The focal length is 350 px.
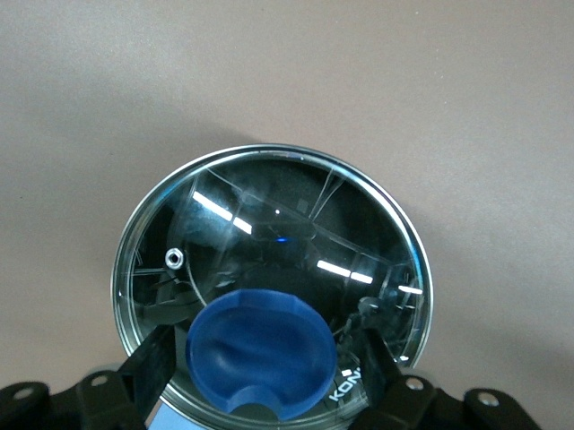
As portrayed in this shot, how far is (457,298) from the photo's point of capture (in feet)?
0.86

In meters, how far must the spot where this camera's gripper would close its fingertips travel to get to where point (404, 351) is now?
0.08

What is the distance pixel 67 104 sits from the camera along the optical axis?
0.834 ft

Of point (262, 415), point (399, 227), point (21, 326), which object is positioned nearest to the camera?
point (399, 227)

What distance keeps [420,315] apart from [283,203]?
111mm

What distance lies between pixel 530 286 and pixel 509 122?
0.12 meters

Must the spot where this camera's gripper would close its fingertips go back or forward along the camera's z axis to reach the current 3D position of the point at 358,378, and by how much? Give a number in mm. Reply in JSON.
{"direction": "forward", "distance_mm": 28}

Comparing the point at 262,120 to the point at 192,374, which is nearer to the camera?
the point at 192,374

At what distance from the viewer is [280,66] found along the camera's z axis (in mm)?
241

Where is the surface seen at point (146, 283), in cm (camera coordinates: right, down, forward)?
(-8.5, 3.8, 20.6)

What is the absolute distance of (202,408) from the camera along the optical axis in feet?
0.67

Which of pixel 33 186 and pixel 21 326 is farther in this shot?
pixel 21 326

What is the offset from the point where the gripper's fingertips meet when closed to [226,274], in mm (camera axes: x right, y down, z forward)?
(-34, -23, 80)

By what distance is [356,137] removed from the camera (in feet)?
0.81

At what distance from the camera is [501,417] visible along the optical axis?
0.09 metres

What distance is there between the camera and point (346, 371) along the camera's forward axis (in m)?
0.19

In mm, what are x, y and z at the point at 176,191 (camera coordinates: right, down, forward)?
(-59, -14, 181)

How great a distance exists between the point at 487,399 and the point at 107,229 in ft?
0.87

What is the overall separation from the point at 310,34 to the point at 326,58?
1.9cm

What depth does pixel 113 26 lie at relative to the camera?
0.24 m

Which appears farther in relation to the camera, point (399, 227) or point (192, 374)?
point (399, 227)

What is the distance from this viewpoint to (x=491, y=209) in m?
0.25

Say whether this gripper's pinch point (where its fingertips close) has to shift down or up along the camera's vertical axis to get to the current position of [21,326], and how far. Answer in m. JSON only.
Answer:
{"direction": "down", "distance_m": 0.028}

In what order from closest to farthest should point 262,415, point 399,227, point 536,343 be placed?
point 399,227 < point 262,415 < point 536,343

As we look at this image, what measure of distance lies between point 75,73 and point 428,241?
0.937ft

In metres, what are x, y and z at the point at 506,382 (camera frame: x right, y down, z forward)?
(0.171, 0.130, 0.273)

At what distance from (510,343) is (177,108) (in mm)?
309
